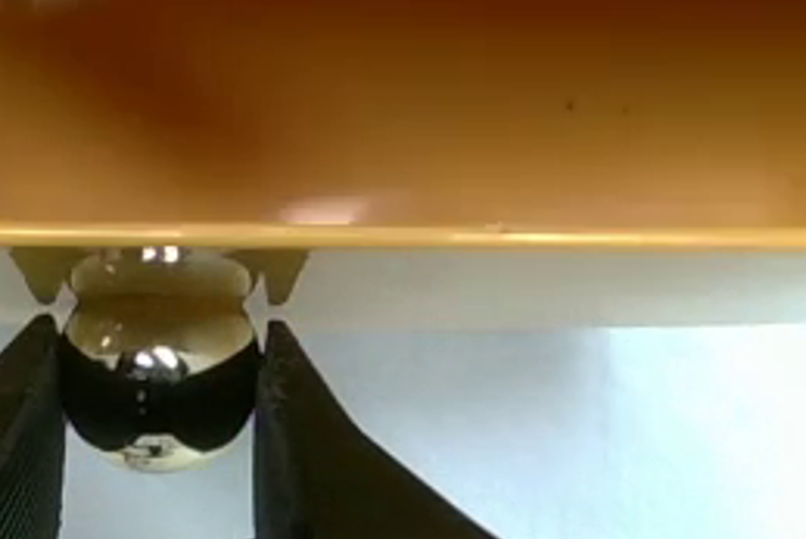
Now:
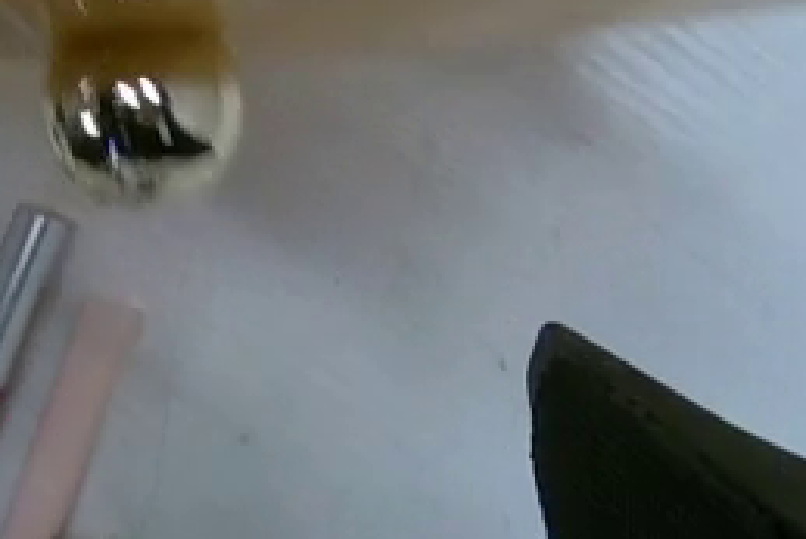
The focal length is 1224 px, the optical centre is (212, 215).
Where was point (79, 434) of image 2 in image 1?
out of view
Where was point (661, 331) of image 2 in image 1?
out of view
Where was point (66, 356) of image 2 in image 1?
out of view
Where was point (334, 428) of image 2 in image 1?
out of view
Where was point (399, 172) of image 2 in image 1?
out of view
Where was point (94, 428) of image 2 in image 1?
out of view
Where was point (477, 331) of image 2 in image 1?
out of view
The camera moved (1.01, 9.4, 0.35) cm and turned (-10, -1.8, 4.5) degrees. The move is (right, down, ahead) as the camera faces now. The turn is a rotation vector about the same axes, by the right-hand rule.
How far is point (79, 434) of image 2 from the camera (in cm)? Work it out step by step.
Match in image 1: out of view, so can't triangulate
Depth by eye ≈ 27.2 cm
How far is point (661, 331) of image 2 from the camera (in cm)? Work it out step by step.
Match in image 1: out of view, so can't triangulate
Depth by eye ≈ 26.5 cm
